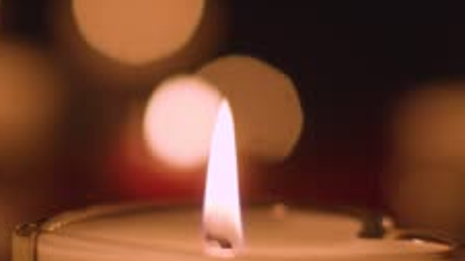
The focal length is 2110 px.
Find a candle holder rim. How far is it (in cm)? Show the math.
Pixel: (365, 220)
Edges: (19, 225), (463, 245)
Size in pixels = √((463 − 19)² + (245 − 225)²) = 444 px
Actual size ≈ 4.3 cm
Depth = focal length × actual size / size in pixels = 2110 × 4.3 / 444 = 20.4 cm
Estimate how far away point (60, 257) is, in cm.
18.9
